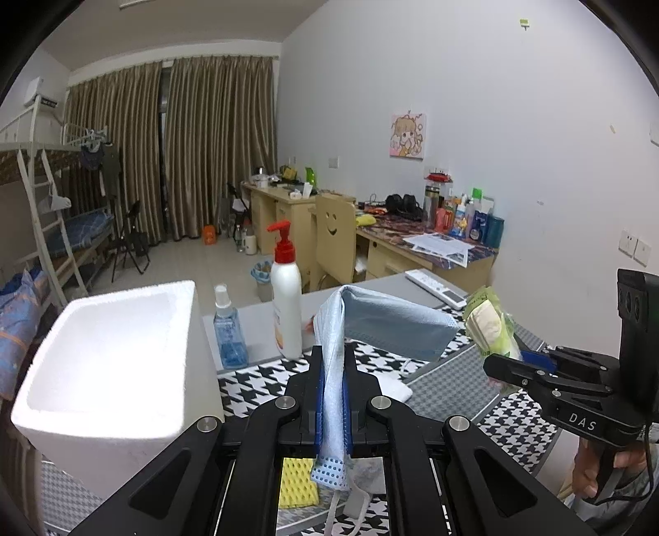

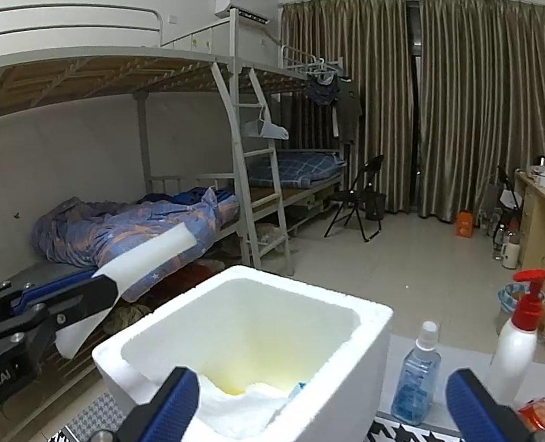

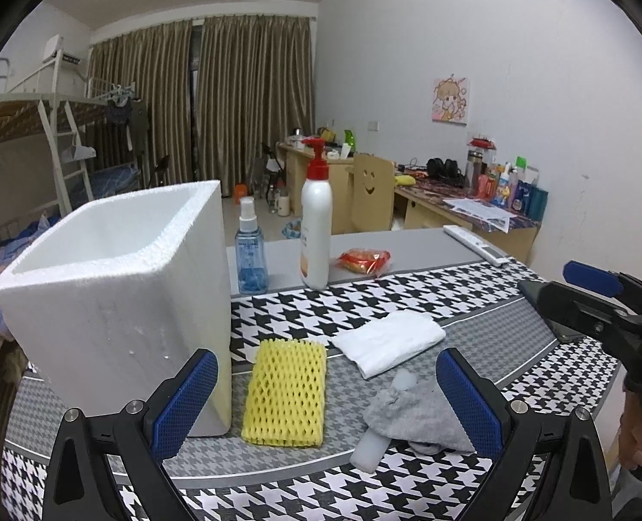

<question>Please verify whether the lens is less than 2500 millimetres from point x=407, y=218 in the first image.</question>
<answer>Yes.</answer>
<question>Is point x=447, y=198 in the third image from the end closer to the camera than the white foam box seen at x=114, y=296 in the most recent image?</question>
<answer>No.</answer>
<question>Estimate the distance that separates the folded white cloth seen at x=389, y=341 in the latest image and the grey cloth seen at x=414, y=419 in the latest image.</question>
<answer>102 millimetres.</answer>
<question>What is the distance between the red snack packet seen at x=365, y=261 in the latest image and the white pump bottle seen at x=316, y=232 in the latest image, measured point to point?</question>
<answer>113 millimetres.</answer>
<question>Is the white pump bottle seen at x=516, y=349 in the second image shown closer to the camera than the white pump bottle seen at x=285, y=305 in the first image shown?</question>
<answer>Yes.</answer>
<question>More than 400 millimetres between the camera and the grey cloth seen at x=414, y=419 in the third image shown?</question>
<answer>No.</answer>
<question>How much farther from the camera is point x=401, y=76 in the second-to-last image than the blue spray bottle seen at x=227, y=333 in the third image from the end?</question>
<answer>2881 millimetres.</answer>
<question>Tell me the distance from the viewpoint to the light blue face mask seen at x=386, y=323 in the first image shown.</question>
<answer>137 millimetres.</answer>
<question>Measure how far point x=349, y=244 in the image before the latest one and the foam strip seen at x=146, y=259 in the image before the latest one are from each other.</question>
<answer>2721 millimetres.</answer>
